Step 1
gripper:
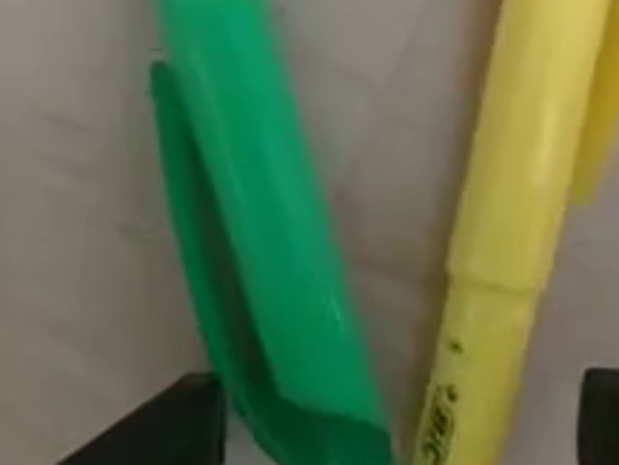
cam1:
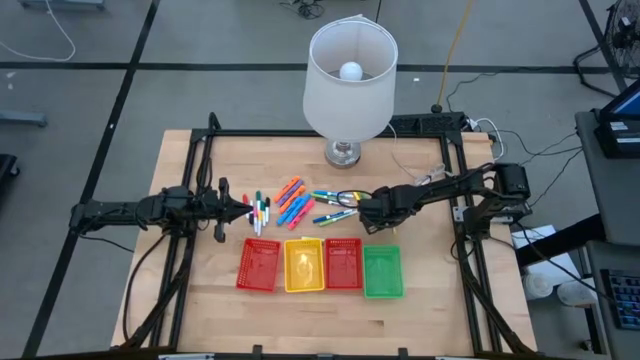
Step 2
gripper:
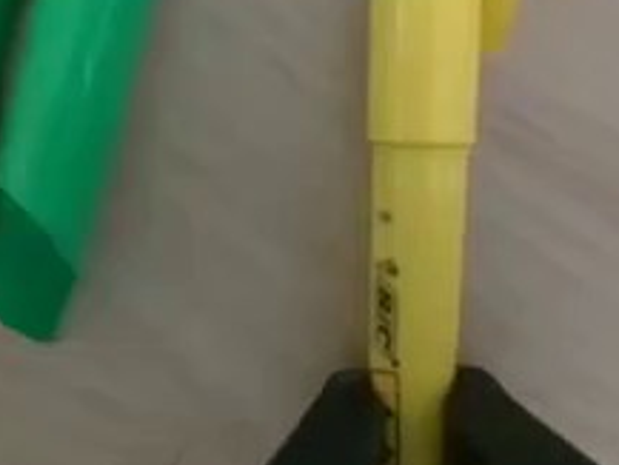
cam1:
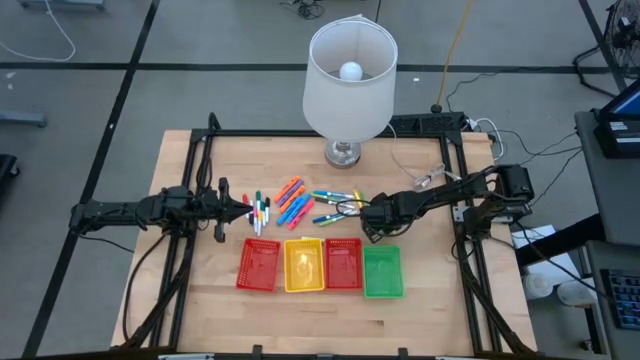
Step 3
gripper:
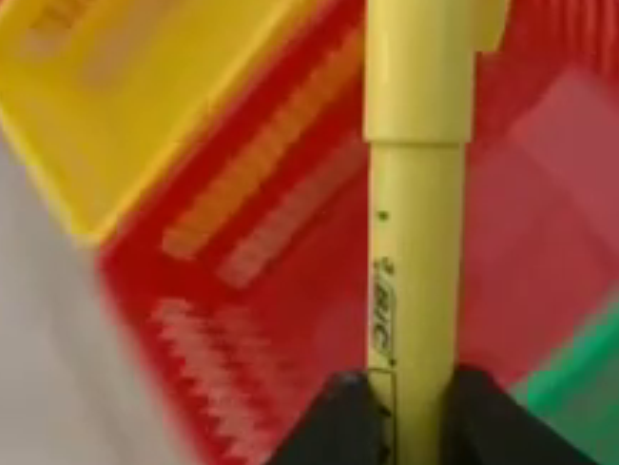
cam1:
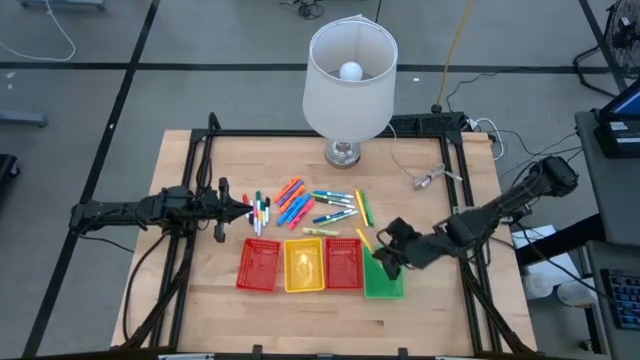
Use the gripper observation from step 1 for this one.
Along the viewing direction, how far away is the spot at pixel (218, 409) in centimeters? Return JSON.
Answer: {"estimate_cm": 9.9}
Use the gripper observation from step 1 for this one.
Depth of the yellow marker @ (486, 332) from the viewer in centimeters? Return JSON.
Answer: {"estimate_cm": 10.7}
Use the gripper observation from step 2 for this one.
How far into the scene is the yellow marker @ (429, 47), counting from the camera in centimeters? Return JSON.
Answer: {"estimate_cm": 7.4}
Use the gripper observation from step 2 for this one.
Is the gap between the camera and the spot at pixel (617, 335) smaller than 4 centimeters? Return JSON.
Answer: {"estimate": false}
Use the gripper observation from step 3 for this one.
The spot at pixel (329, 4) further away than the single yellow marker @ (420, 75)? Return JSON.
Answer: {"estimate": true}
